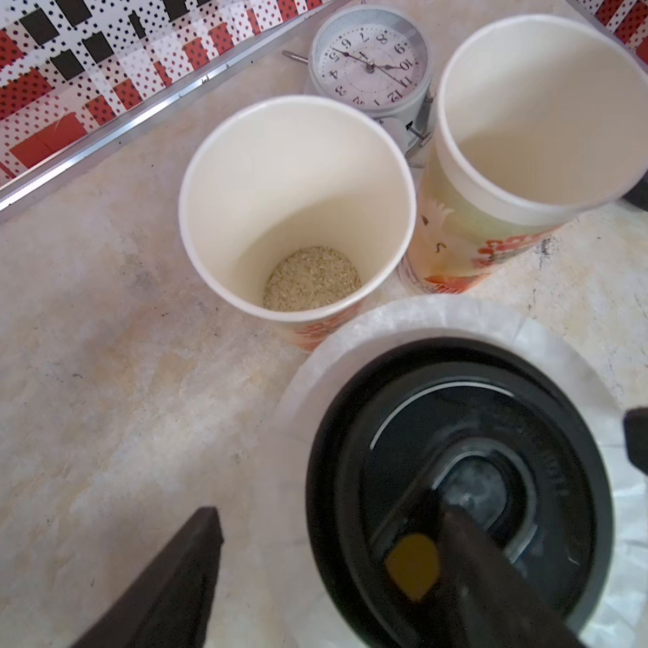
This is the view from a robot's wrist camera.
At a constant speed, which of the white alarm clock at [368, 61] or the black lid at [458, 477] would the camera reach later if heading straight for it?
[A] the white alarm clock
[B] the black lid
A
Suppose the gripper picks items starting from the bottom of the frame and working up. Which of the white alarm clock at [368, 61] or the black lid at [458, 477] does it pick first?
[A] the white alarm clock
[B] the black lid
B
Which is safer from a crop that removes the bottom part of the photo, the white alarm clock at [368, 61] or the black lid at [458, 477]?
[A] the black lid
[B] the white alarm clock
B
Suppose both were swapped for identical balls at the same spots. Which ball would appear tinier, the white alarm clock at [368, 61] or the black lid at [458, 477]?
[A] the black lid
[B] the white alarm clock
B
